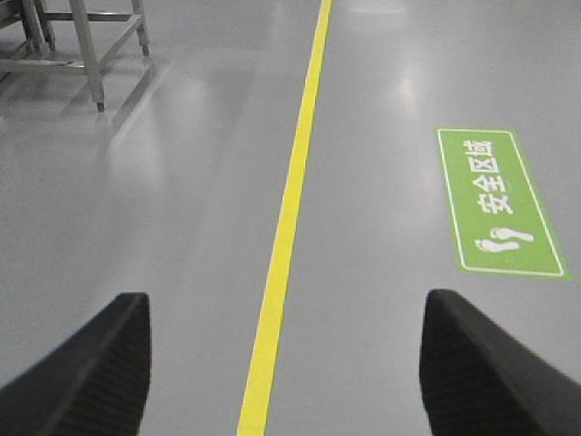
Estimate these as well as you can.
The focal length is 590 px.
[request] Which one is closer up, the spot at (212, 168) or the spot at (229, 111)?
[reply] Pretty sure it's the spot at (212, 168).
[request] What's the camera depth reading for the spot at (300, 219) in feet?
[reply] Roughly 5.9 ft from the viewpoint.
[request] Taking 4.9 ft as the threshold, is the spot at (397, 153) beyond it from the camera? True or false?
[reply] True
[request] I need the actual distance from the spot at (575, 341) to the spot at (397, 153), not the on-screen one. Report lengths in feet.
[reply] Best guess: 2.9 ft.
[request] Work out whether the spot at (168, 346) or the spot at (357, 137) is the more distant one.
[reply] Looks like the spot at (357, 137).
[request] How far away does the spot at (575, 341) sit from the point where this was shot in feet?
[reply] 4.7 ft from the camera.
